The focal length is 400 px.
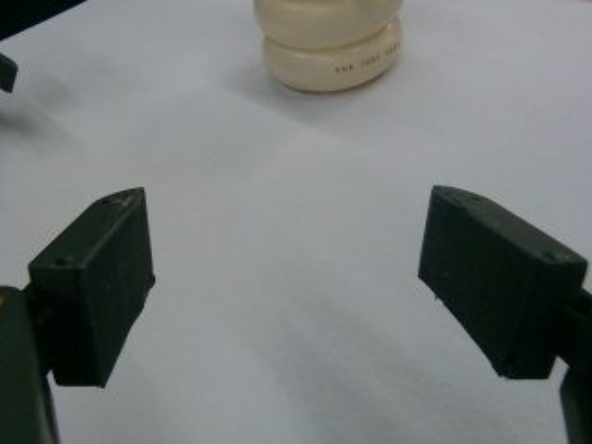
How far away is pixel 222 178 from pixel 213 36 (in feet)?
0.696

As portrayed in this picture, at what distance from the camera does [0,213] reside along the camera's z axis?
0.252 metres

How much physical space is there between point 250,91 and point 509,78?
178mm

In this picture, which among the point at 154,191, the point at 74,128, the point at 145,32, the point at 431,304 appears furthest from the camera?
the point at 145,32

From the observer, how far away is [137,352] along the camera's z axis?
0.573 ft

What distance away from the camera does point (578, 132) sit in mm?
233

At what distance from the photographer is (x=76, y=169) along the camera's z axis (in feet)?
0.898

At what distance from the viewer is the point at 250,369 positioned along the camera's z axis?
16.4 cm

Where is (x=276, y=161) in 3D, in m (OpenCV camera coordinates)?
(-0.013, -0.037, 0.250)

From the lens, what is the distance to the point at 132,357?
0.173m

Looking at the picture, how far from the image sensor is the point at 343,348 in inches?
6.52

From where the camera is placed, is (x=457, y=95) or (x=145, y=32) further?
(x=145, y=32)

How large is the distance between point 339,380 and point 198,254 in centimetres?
9.6

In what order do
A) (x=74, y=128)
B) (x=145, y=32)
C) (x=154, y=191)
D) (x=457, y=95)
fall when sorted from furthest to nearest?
(x=145, y=32)
(x=74, y=128)
(x=457, y=95)
(x=154, y=191)

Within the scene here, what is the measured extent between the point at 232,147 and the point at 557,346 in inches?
8.67

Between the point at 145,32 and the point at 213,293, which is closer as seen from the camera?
the point at 213,293

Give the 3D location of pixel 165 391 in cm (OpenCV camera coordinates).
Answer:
(-5.4, 7.0, 16.2)

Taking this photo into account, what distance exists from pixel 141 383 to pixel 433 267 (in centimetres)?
13.1

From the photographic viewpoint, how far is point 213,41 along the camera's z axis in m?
0.378

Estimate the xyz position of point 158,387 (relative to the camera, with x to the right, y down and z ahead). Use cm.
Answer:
(-5.8, 6.9, 16.3)

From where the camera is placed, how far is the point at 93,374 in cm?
7.1

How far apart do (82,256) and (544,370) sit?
0.090m

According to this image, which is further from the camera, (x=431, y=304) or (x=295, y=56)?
(x=295, y=56)
